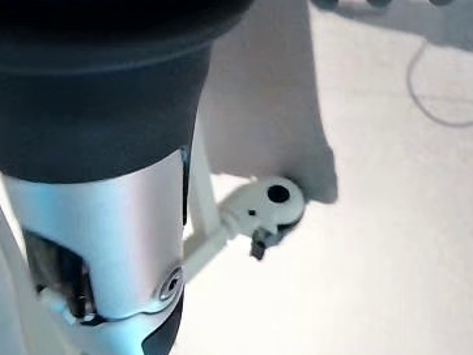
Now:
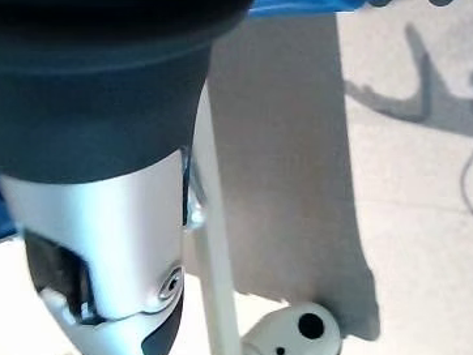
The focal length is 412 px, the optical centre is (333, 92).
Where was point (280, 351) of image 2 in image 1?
[251, 213]
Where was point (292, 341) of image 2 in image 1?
[261, 205]
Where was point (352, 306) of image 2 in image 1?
[313, 177]
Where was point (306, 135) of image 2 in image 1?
[269, 28]
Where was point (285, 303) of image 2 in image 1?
[254, 179]
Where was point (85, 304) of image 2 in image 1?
on the gripper
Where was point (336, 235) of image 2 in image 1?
[299, 120]
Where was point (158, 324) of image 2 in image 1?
on the gripper
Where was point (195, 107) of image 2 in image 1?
on the gripper
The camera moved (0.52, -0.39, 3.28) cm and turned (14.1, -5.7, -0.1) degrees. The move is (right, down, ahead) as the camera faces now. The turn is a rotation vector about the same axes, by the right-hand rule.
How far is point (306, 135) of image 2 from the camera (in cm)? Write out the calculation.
Match in image 1: (269, 28)
Lens distortion: small
With the camera's turn undone = (269, 28) rotated by (-14.1, 5.7, 0.1) degrees = (311, 130)
Parallax in x = 311 − 306 = 5 px, too small to triangulate
Depth by eye ≈ 62.5 cm
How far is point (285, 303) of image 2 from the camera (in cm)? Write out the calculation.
Match in image 1: (254, 179)
Lens distortion: small
With the camera's turn undone = (254, 179) rotated by (-14.1, 5.7, 0.1) degrees = (291, 291)
Parallax in y = 291 − 303 = -12 px
Pixels from centre = 291 − 92 = 199 px
Depth = (focal length × move down − pixels from centre × move ahead) / parallax = (412 × (-0.39) − 199 × 3.28) / (-12) = (-160.68 − 652.72) / (-12) = -813.4 / (-12) = 67.8 cm
